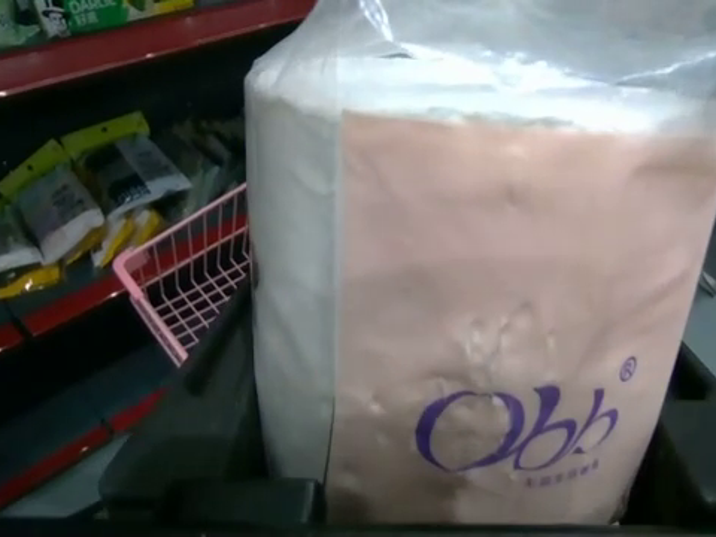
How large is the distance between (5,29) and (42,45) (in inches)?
1.45

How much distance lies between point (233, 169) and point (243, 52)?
0.28 metres

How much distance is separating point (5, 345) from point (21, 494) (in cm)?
46.4

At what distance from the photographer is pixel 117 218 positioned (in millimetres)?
911

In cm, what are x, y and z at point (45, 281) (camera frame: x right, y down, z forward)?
(-55.3, 2.3, 89.6)

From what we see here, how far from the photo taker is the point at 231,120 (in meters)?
1.14

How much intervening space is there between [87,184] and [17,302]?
0.24 m

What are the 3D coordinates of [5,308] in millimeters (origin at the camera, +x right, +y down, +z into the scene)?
(-603, 68, 869)

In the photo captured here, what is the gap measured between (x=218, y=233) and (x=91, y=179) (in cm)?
24.4

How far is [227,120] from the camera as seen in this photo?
1.14 metres

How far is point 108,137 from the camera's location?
98.1cm

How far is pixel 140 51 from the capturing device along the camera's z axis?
66.3 cm

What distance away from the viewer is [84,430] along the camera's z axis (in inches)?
45.82

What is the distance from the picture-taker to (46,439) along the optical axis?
114.4cm

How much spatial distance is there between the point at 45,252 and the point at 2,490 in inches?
22.76

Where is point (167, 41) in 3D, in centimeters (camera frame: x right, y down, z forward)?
(-25.8, -30.9, 67.8)

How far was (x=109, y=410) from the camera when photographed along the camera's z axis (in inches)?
46.87

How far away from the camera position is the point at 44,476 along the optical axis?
1.12 metres
